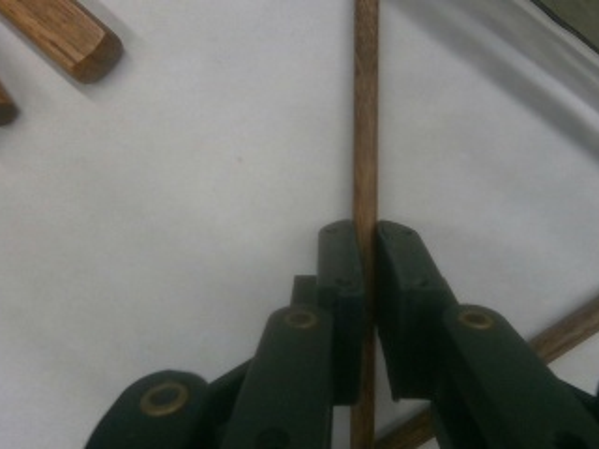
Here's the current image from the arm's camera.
measured depth of point (487, 216): 11 centimetres
measured depth of point (167, 94): 12 centimetres
measured depth of point (289, 313): 7 centimetres
measured depth of point (285, 174): 11 centimetres
measured depth of point (562, 208): 11 centimetres
measured depth of point (60, 373): 11 centimetres
